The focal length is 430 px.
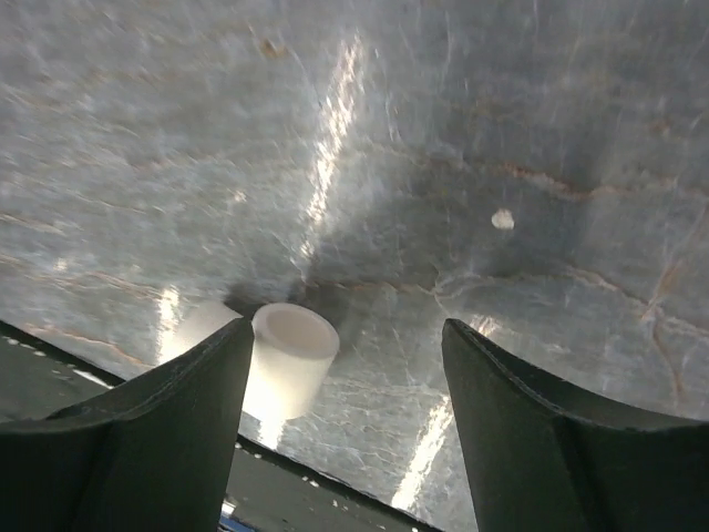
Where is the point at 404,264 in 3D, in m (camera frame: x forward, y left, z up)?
(0.159, -0.019, 0.001)

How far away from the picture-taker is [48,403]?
0.844 feet

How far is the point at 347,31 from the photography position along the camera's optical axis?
0.444ft

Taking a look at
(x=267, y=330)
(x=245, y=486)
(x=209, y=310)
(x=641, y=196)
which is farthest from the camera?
(x=245, y=486)

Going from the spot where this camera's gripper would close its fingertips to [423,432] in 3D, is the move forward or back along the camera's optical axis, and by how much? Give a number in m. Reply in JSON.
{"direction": "forward", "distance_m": 0.036}

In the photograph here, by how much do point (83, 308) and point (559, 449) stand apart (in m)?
0.229

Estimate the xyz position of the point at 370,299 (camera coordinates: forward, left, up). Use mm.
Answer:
(169, -7, -13)

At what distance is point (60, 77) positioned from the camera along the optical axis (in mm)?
172

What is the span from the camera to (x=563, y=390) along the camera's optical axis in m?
0.086

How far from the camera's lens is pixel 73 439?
54mm

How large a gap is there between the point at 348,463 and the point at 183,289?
11.2cm

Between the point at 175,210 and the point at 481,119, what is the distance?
125 mm

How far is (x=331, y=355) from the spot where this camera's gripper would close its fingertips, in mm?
17

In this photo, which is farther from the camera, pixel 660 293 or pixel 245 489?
pixel 245 489

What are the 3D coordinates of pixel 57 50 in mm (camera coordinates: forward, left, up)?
(168, 116, 85)

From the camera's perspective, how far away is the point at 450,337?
13.6 cm

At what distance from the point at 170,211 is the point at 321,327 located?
0.081 metres

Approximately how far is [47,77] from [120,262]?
0.081 metres

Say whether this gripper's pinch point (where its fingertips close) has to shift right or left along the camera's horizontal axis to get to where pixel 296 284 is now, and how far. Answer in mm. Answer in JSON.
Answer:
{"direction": "left", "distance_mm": 21}

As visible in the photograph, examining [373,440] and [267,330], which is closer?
[267,330]

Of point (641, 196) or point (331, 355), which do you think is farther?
point (331, 355)

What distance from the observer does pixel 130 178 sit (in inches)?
7.13

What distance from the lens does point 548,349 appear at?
6.09 inches

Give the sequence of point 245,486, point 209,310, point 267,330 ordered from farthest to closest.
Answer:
point 245,486 → point 209,310 → point 267,330

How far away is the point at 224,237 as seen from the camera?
0.178m

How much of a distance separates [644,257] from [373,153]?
0.092m

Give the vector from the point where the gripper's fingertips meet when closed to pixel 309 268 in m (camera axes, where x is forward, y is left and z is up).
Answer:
(0.023, 0.015, 0.020)
